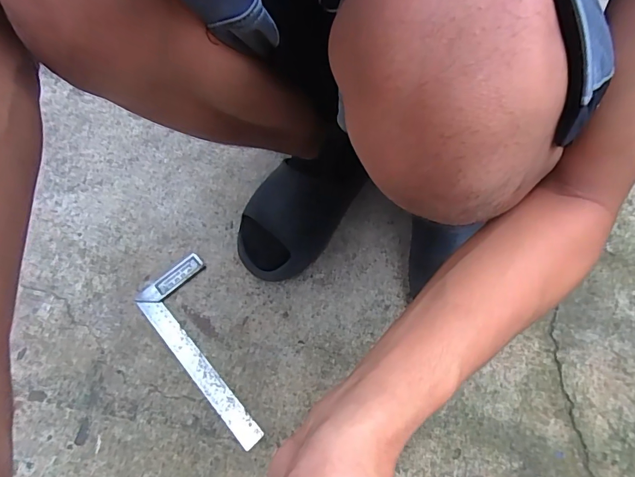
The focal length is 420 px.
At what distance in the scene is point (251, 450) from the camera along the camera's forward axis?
1.590 ft

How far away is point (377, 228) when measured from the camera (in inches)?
24.11

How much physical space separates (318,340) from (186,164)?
35.7cm

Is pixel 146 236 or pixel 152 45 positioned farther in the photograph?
pixel 146 236

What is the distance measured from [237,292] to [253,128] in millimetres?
261

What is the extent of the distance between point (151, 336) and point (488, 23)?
1.735ft

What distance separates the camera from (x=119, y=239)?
24.53 inches

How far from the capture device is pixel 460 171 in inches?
6.99

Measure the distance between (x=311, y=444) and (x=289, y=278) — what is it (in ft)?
1.33

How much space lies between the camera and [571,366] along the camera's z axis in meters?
0.51

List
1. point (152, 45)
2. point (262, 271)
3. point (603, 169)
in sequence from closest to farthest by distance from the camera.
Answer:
1. point (152, 45)
2. point (603, 169)
3. point (262, 271)

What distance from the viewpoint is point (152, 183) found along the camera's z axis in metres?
0.67

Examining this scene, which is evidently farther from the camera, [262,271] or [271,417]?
[262,271]

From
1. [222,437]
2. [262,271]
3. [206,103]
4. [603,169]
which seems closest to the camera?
[603,169]

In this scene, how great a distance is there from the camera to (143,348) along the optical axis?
545 millimetres

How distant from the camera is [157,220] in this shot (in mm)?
634

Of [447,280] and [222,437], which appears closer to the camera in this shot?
[447,280]

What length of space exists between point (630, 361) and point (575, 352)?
0.209 ft

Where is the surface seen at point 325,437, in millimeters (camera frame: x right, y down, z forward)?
(4, 83, 176)

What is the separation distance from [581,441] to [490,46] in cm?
49.2

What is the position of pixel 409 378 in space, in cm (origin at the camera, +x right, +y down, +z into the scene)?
(4.4, 6.7, 20.2)

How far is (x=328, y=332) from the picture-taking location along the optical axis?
0.55 metres

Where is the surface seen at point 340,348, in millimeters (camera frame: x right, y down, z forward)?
(29, 139, 535)
